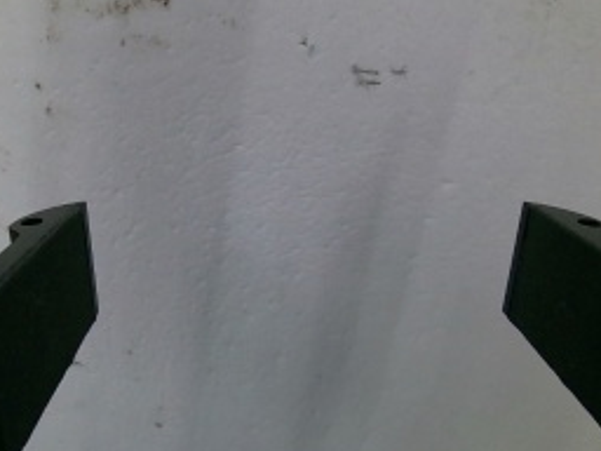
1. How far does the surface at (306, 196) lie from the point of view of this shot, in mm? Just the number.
162
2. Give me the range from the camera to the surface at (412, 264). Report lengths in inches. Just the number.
6.6
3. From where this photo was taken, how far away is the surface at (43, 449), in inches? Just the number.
7.4
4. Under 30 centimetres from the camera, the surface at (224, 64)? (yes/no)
Yes.
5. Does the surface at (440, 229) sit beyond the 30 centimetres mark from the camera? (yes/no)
No.
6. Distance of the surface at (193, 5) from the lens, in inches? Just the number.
5.8
